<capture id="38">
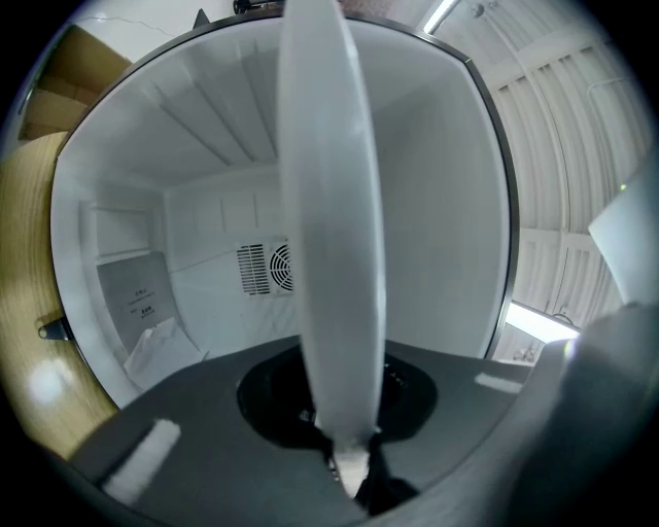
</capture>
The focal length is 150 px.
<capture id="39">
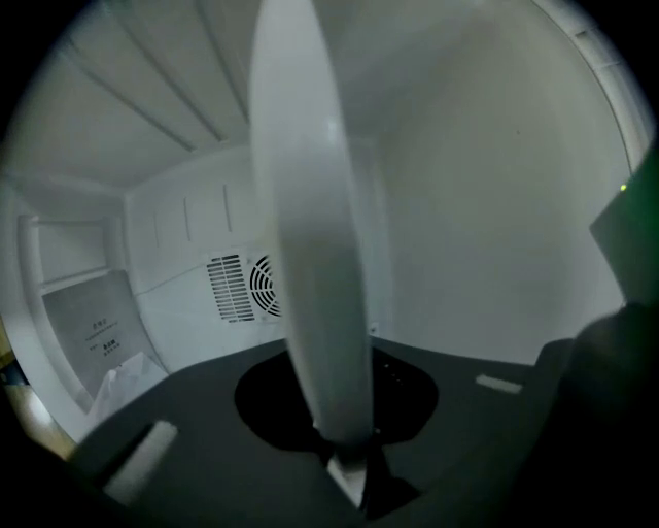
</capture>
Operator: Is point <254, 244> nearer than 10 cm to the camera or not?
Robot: no
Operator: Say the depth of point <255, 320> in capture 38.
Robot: I'd estimate 23.1 cm.
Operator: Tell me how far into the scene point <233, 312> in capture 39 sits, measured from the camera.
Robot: Roughly 15.4 cm from the viewpoint.
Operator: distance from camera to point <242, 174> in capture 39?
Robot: Point <242, 174> in capture 39 sits about 13.2 cm away.
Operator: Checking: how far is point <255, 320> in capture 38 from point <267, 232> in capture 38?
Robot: Looks like 14.4 cm.
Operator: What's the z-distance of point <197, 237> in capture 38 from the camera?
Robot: I'd estimate 19.5 cm.
